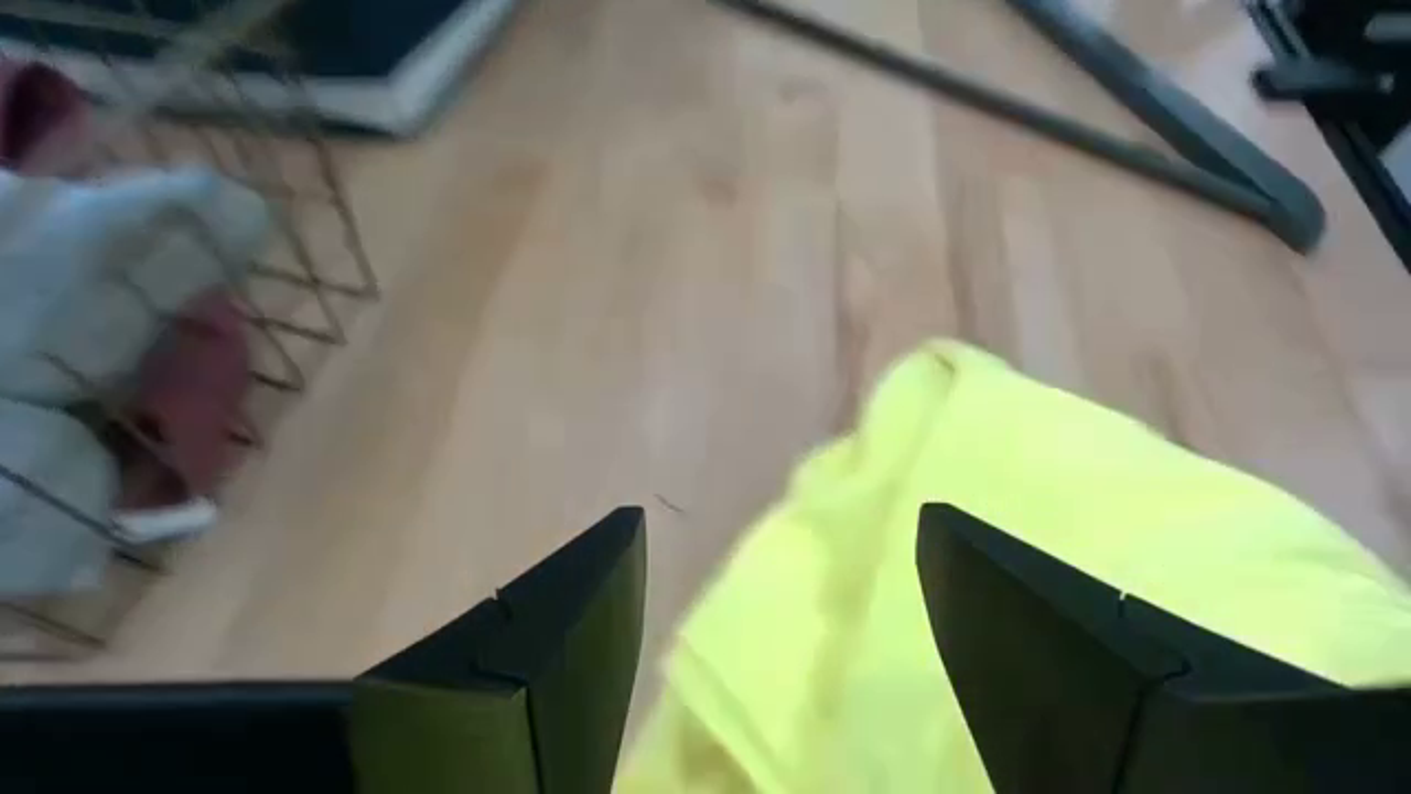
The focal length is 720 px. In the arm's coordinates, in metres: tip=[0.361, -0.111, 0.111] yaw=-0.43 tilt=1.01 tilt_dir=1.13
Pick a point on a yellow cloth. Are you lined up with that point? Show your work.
Yellow cloth: pixel (1059, 508)
Where the gripper would land, going straight down: (752, 672)
Gap right in the image: about 0.077 m
Gap up in the image: about 0.035 m
Image right, in the arm's axes = (cos(yaw), sin(yaw)) = (cos(-0.43), sin(-0.43)) = (0.909, -0.417)
Image up, in the arm's axes = (-sin(yaw), cos(yaw)) = (0.417, 0.909)
Move = gap right * image right + gap up * image up = 0.077 * (0.909, -0.417) + 0.035 * (0.417, 0.909) = (0.085, 0.000) m
Goal = tip + move = (0.361, -0.111) + (0.085, 0.000) = (0.446, -0.111) m
Length of the move = sqrt(0.085^2 + 0.000^2) = 0.085 m
Lined up (within 0.02 m)? 0.085 >= 0.02, so no
